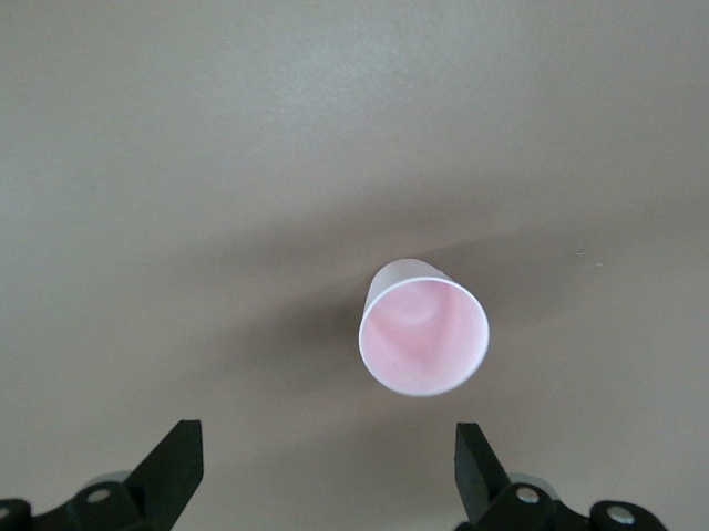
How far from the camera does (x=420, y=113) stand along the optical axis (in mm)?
289

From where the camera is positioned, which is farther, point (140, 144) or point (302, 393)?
point (302, 393)

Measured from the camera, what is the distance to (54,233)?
30.0 cm

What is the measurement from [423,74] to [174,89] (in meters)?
0.163

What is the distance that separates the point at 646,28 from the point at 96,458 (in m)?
0.519

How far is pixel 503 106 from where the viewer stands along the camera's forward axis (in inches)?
11.43

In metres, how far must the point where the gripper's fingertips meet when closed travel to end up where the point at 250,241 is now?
0.179

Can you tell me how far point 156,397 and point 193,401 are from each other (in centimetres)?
2.9

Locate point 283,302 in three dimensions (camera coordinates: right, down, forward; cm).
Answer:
(-5.6, 2.4, 32.2)

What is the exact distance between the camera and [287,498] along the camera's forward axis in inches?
14.64

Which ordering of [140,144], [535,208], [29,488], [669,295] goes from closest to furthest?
[140,144] < [535,208] < [669,295] < [29,488]

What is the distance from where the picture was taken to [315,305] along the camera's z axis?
32.4 centimetres

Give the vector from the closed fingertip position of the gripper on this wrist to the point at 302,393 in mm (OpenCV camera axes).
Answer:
(-34, 36, 180)

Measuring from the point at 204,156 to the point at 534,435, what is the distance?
345mm

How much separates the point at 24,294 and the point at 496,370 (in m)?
0.363

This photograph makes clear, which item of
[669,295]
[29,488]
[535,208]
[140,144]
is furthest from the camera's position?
[29,488]

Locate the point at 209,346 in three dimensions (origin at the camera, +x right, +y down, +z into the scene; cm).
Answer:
(-11.4, 5.9, 32.9)

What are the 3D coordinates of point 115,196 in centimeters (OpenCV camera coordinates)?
(-16.8, -5.1, 29.5)

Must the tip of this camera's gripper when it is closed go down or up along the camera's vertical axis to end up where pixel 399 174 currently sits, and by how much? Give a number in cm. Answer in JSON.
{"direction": "up", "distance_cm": 12.9}

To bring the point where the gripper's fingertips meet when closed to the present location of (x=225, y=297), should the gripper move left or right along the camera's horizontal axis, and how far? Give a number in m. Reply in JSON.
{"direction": "left", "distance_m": 0.088}

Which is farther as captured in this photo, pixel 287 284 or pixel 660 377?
pixel 660 377

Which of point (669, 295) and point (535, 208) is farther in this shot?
point (669, 295)

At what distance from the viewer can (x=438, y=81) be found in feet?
0.931

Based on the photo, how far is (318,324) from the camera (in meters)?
0.328

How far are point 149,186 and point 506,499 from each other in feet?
0.938

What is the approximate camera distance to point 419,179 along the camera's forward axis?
0.988 ft

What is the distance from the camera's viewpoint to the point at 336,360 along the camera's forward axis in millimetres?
337
